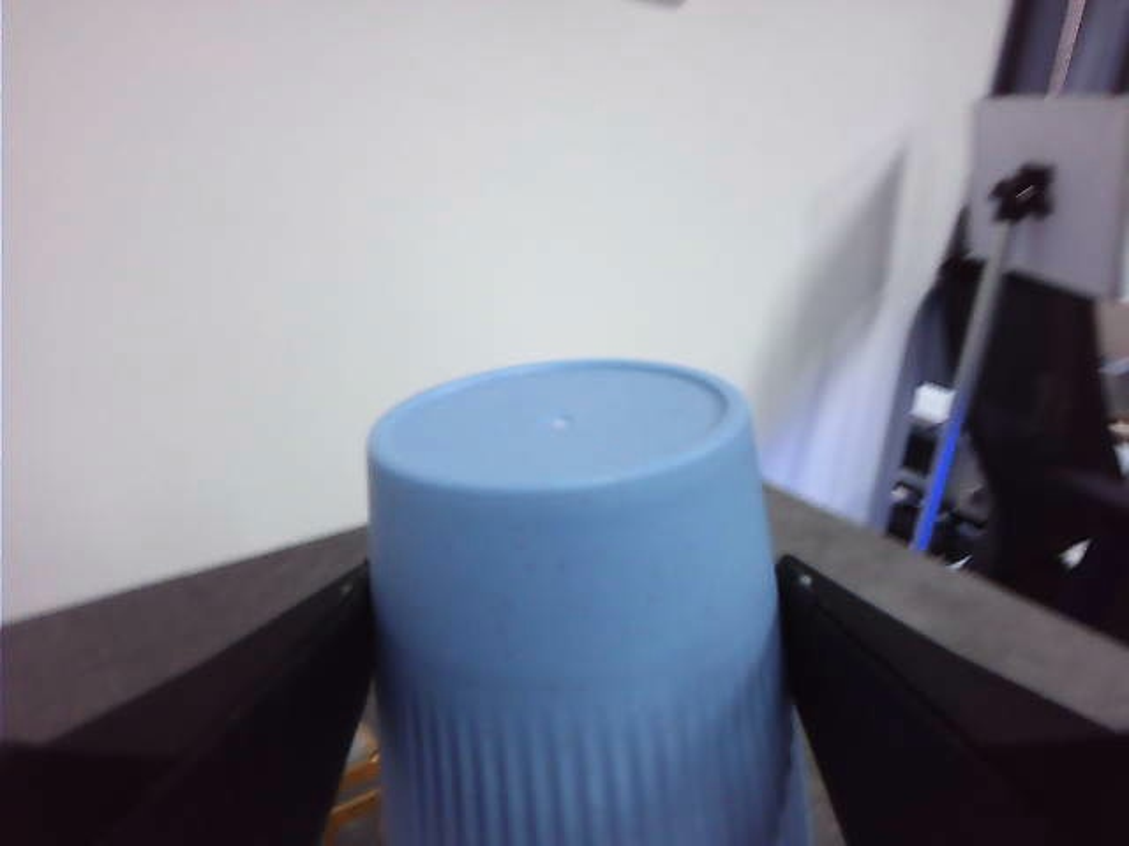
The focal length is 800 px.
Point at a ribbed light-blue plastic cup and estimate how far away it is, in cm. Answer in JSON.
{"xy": [583, 686], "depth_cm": 9.8}
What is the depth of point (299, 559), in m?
0.650
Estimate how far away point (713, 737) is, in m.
0.104
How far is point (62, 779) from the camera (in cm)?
6.2
